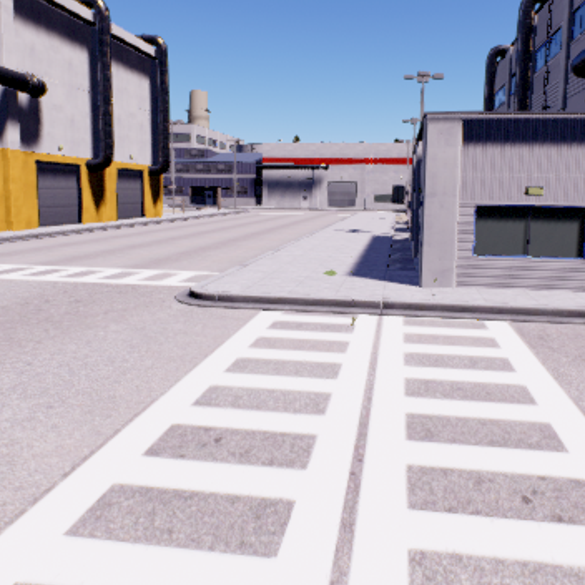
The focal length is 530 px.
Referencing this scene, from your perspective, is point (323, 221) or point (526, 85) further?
point (323, 221)

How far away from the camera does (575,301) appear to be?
521 inches

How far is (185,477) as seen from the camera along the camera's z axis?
575cm

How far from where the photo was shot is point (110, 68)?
39689 millimetres

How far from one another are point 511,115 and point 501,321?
596 cm

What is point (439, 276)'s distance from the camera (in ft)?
49.4

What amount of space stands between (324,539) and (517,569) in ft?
5.16

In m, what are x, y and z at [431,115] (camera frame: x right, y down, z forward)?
(3.89, -4.96, 14.26)

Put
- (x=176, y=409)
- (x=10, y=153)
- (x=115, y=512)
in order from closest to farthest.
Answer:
(x=115, y=512)
(x=176, y=409)
(x=10, y=153)

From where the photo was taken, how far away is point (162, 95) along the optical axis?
161 ft

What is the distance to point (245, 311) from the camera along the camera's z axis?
13288mm

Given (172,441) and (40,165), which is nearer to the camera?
(172,441)

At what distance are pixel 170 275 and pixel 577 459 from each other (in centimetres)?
1510

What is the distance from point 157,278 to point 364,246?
11.7m

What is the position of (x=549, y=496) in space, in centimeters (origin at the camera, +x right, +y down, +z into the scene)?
(256, 200, 528)

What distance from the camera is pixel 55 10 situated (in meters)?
36.3

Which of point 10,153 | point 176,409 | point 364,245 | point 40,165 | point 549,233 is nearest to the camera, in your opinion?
point 176,409

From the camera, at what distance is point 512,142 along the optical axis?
14.1 metres

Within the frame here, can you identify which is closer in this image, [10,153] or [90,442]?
[90,442]

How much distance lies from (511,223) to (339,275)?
18.2 feet

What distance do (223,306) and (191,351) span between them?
3665 millimetres

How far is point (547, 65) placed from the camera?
30.2 m

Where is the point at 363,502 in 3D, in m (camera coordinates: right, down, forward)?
(0.70, 2.00, 5.24)
